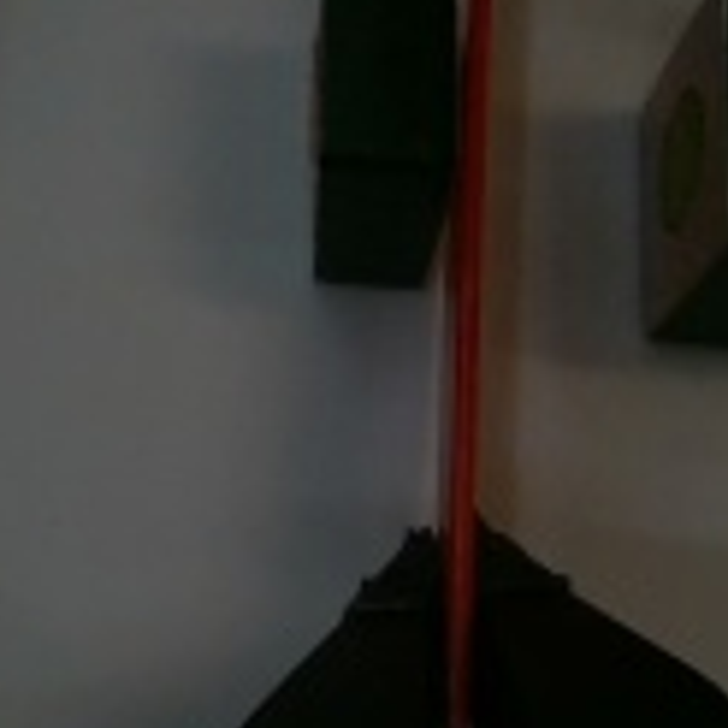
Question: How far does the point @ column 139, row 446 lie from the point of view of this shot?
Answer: roughly 0.155 m

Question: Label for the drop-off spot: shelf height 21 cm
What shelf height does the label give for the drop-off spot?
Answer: The label gives a shelf height of 21 cm.

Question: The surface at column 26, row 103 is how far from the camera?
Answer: roughly 0.168 m

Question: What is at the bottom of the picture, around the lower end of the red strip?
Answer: Dark gripper jaws

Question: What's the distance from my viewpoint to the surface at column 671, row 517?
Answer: roughly 0.156 m

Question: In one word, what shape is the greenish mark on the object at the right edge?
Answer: Oval

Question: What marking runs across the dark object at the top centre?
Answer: A thin dark line runs across it, a little above its lower end.

